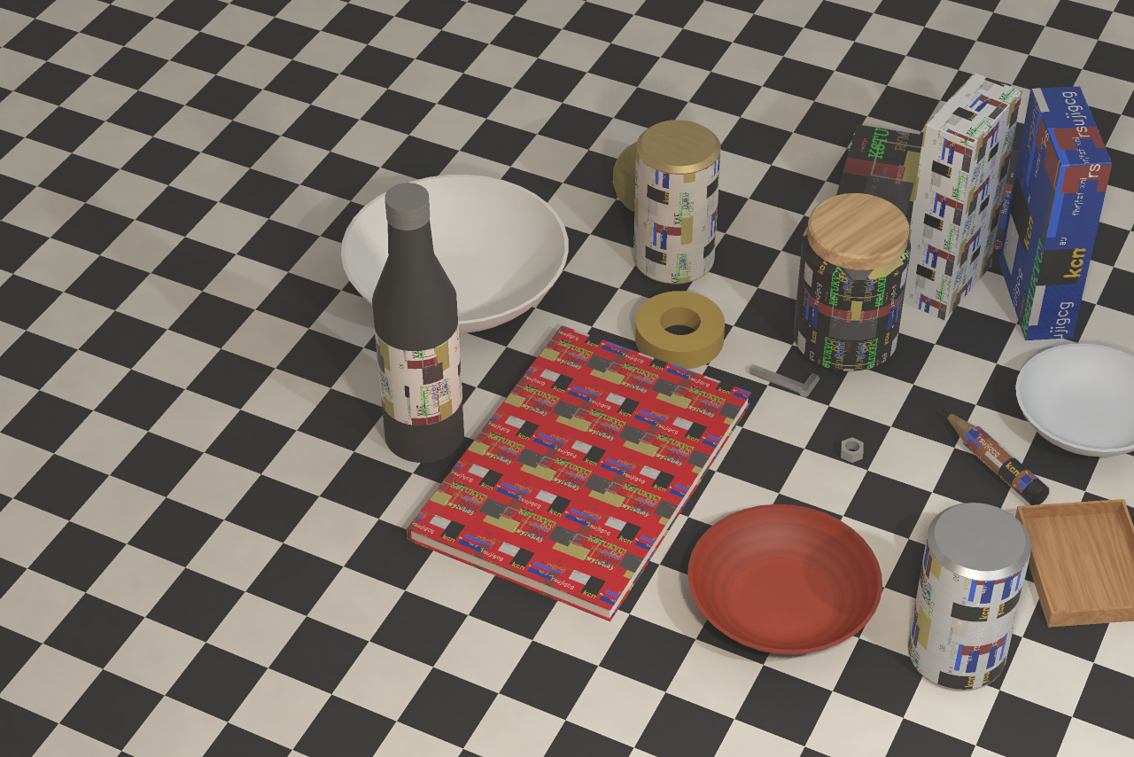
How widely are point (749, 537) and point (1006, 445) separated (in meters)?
0.225

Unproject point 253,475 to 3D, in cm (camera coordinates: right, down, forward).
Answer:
(-23.2, 7.2, 156.3)

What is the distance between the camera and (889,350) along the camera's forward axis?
1.633 meters

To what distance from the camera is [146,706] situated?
1414mm

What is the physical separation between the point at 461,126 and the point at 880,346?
0.456 metres

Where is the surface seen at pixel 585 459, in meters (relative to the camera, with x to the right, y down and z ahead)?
(0.013, 0.060, 1.554)

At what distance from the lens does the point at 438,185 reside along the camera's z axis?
1.737m

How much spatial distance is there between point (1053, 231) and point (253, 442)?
620 mm

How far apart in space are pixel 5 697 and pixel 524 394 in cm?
43.9

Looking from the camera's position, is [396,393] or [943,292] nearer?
[396,393]

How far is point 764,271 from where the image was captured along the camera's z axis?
5.647 ft

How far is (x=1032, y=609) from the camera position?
1.469 m

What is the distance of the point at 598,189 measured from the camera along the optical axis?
1797mm

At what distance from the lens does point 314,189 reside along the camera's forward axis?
1799mm

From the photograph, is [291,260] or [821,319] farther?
[291,260]

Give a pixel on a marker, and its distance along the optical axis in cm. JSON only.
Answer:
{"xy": [999, 461], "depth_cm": 154.8}

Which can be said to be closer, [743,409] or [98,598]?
[98,598]

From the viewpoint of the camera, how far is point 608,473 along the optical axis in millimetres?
1544
